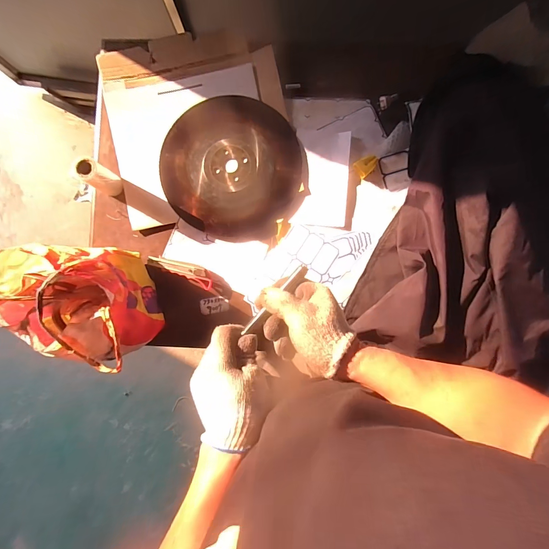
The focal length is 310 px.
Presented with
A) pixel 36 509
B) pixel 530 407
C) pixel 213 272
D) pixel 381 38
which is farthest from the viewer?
pixel 36 509

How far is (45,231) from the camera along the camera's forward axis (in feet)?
4.75

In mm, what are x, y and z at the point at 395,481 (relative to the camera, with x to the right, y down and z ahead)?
(81, 138, 208)

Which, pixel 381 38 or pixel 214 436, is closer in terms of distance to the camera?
pixel 214 436

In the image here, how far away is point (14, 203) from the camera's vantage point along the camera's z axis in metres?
1.50

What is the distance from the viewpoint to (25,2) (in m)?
1.32

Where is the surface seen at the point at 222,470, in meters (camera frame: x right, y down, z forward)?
(-0.058, 0.218, 0.344)

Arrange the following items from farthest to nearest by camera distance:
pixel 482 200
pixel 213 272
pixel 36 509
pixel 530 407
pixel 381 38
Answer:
pixel 36 509 > pixel 381 38 > pixel 213 272 > pixel 482 200 > pixel 530 407

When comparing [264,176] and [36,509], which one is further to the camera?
[36,509]

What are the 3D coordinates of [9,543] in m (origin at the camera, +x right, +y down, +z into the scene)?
(-1.172, 1.189, 1.363)

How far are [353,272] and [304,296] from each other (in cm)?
31.1

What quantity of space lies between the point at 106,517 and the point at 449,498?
1.80 m

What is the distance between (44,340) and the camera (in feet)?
1.59

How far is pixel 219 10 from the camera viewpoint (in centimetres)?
94.8

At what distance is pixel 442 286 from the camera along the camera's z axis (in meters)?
0.58

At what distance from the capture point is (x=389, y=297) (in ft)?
1.98

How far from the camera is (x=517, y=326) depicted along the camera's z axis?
0.56m

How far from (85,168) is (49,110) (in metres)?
1.27

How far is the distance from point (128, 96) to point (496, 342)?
92.3cm

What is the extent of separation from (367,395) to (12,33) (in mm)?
1956

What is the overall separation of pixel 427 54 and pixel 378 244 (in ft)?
2.35

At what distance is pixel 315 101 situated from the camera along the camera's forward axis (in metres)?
0.70

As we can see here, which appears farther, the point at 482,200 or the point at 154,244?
the point at 154,244
